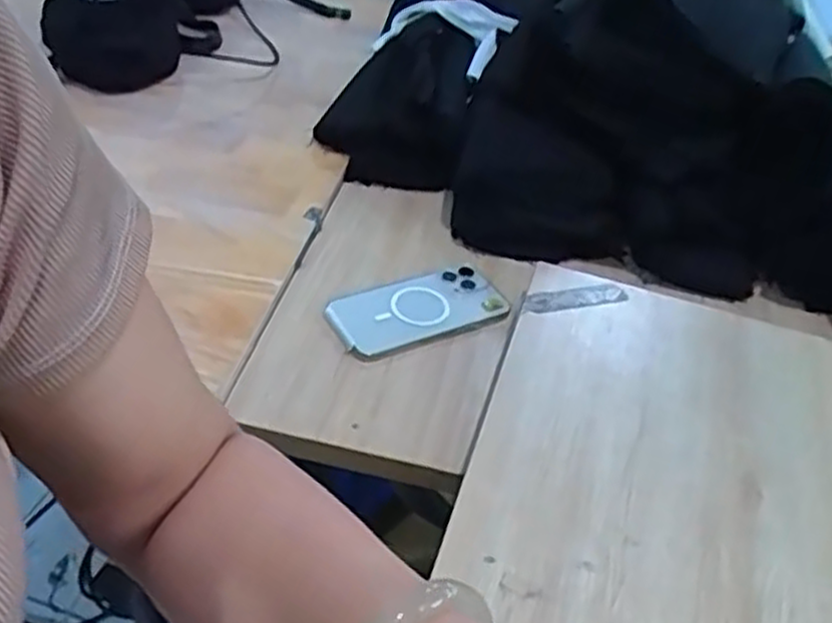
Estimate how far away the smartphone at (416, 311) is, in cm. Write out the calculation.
Opposite edges: (335, 332), (496, 288)
True span parallel to the image plane ≈ 15.2 cm
Span in pixels = sqrt((496 - 335)^2 + (332 - 288)^2) = 167 px
Focal length ≈ 780 px
Depth = focal length * true span / span in pixels = 780 * 15.2 / 167 = 71.0 cm
